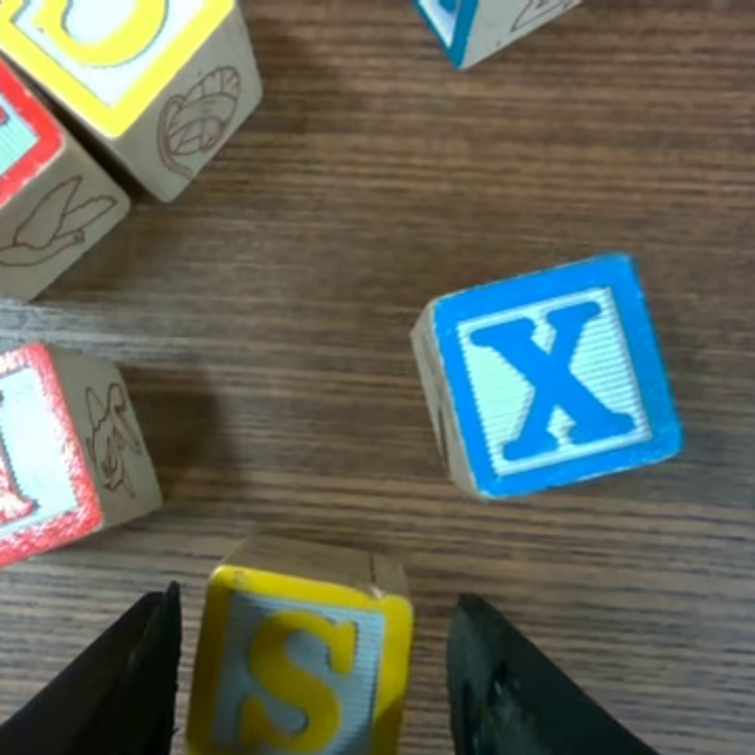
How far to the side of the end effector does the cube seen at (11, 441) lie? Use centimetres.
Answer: Around 4.5 cm to the left.
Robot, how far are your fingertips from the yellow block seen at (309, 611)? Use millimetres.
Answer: About 3 mm.
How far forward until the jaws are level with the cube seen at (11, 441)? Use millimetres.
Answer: About 16 mm, forward only.
